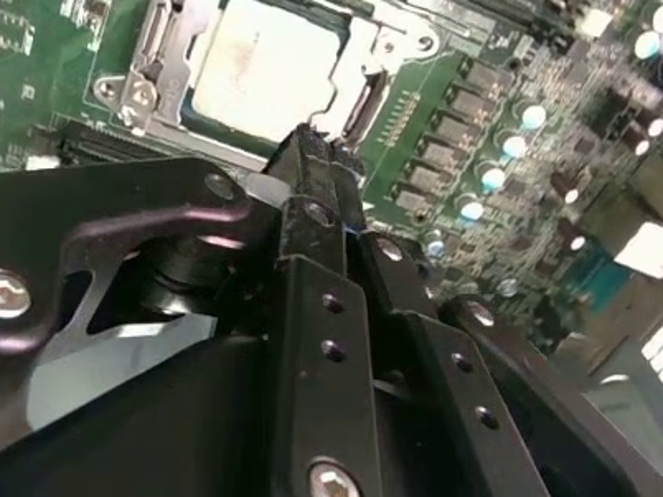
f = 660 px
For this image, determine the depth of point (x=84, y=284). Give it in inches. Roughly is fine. 4
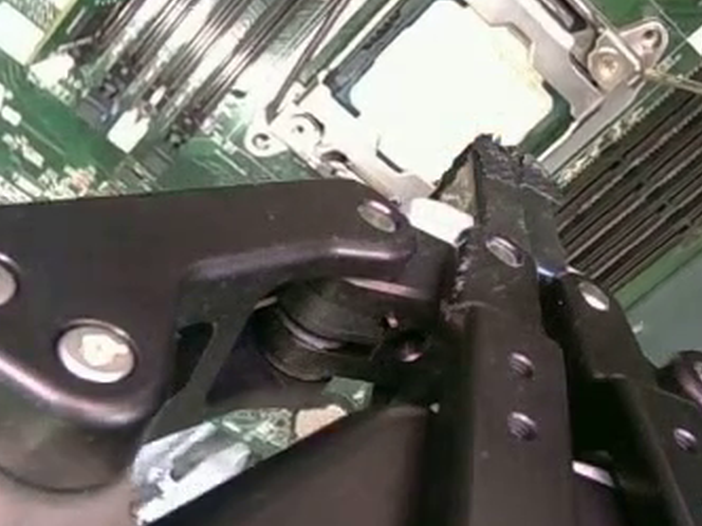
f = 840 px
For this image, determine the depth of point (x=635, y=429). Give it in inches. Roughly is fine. 4
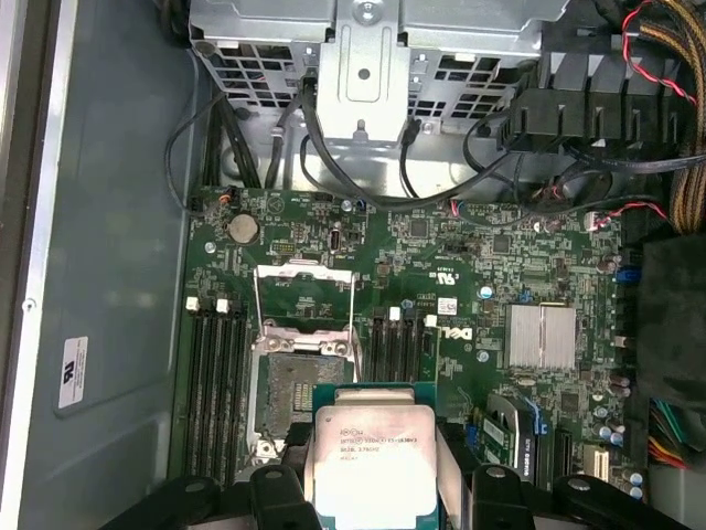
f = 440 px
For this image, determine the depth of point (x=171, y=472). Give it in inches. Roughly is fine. 12
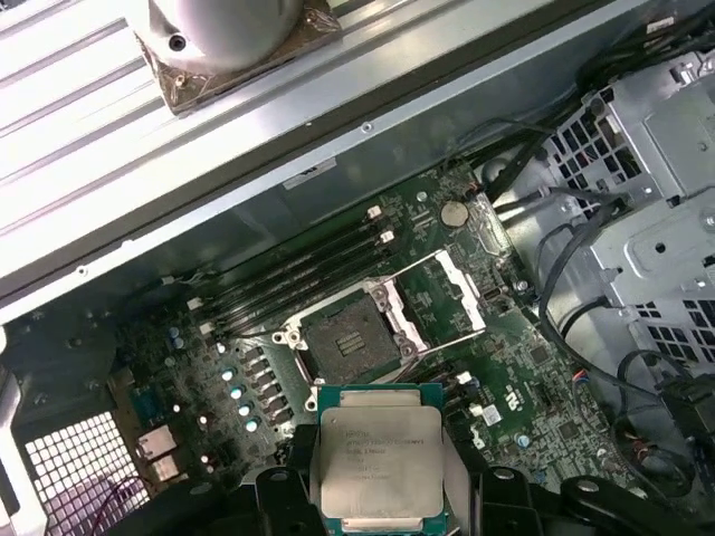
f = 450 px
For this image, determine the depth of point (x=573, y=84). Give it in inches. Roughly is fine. 12
